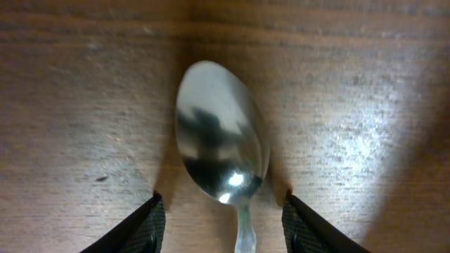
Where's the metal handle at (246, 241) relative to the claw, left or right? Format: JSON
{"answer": "right"}
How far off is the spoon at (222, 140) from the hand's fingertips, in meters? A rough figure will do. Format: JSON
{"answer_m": 0.04}
